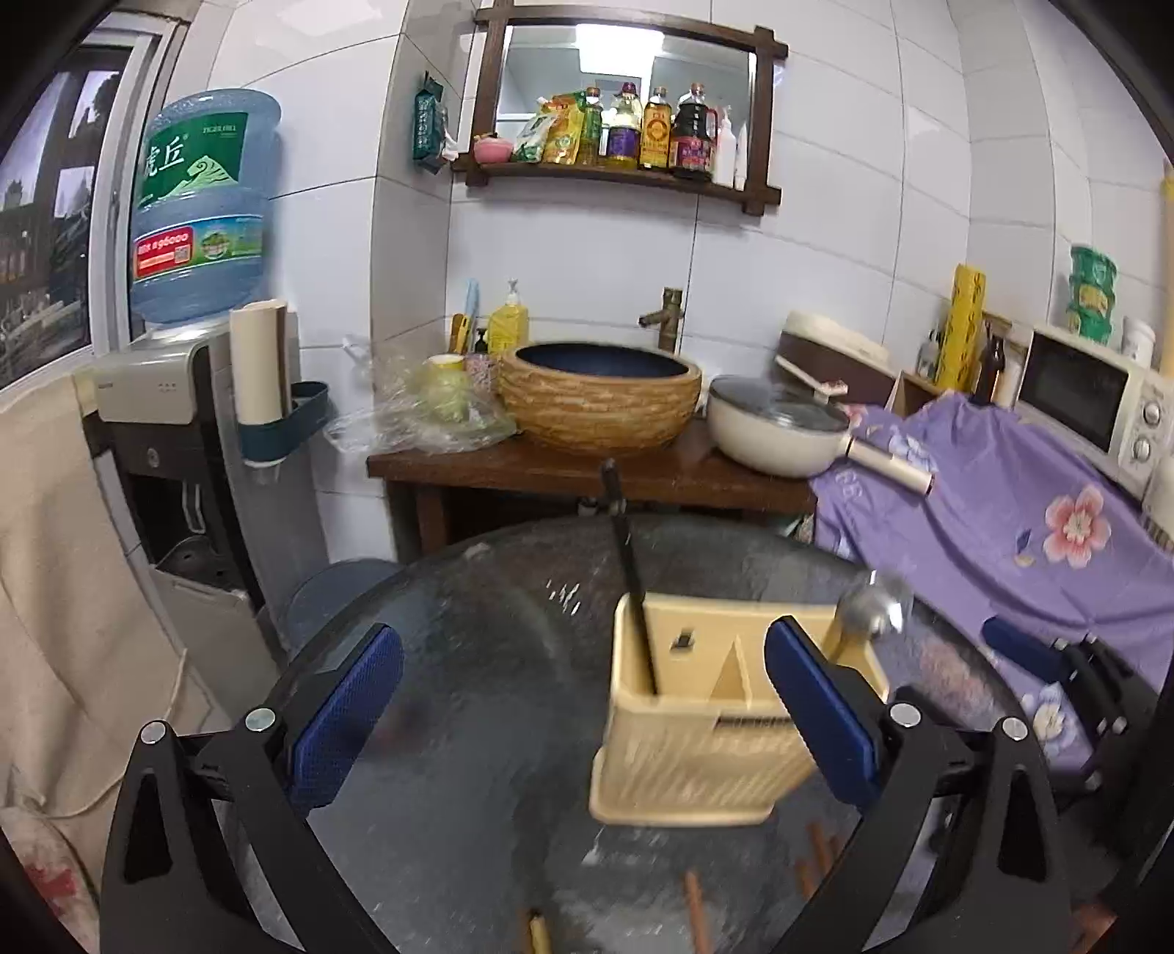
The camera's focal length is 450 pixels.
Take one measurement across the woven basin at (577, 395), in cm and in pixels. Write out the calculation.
Physical size ≈ 34.9 cm
Opposite edges: (499, 389), (694, 408)
Size in the image = √((694 − 499)² + (408 − 389)²) = 196 px
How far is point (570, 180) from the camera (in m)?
0.88
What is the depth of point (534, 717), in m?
0.33
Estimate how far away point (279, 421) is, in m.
0.54
